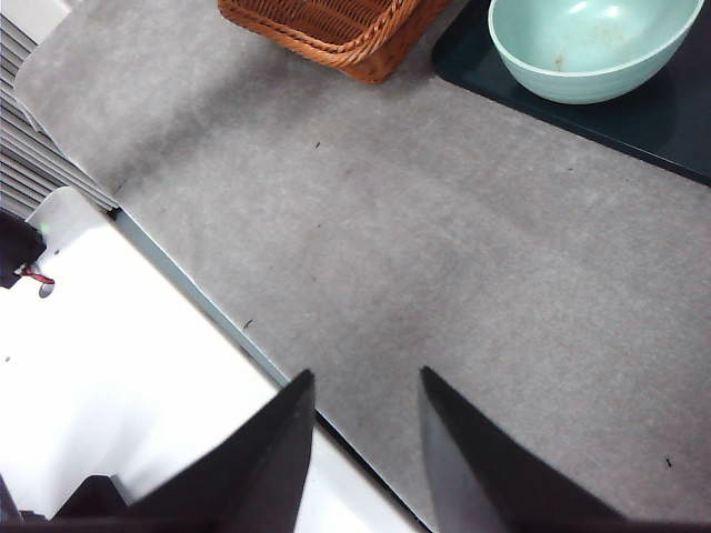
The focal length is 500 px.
**Which side of the image is free of the bowl at pixel (571,50), left or right? Format: JSON**
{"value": "left"}

**Where, left or right, would the bowl at pixel (571,50) be in a top-bottom flipped copy of the picture? Format: JSON**
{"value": "right"}

